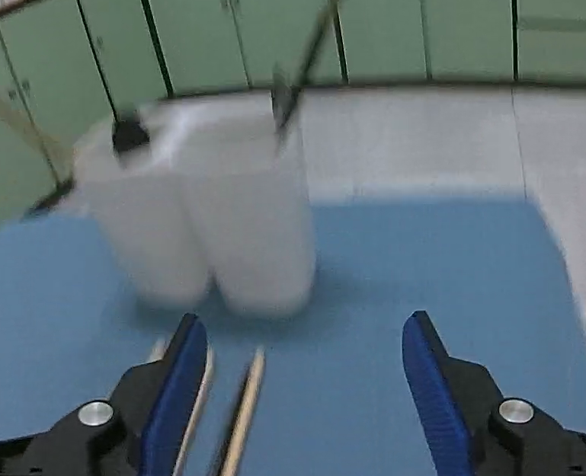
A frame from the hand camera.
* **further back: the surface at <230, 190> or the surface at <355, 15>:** the surface at <355, 15>
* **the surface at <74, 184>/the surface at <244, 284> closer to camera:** the surface at <244, 284>
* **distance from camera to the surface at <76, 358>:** 30.6 centimeters
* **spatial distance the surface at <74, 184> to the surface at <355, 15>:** 133.1 centimeters
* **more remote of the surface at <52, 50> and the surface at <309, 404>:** the surface at <52, 50>
